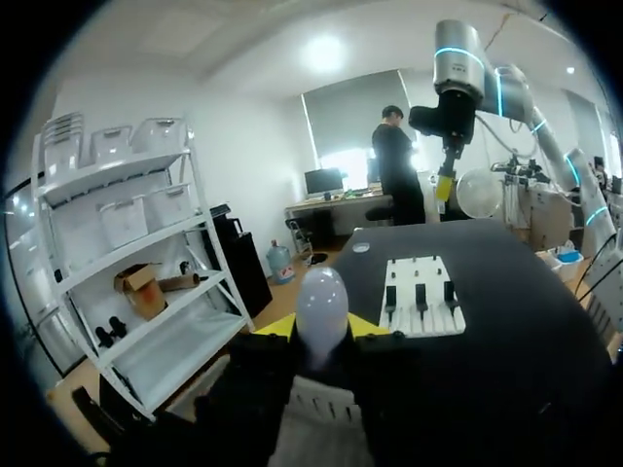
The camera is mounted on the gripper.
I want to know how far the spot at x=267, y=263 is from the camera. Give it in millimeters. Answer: 2367 mm, roughly.
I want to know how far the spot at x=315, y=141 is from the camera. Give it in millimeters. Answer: 2930 mm, roughly.
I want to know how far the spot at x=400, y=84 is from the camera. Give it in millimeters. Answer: 2146 mm, roughly.
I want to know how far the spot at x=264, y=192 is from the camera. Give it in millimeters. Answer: 2378 mm, roughly.
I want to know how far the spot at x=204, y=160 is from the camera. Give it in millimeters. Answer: 1663 mm, roughly.
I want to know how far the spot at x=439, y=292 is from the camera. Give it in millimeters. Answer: 370 mm, roughly.
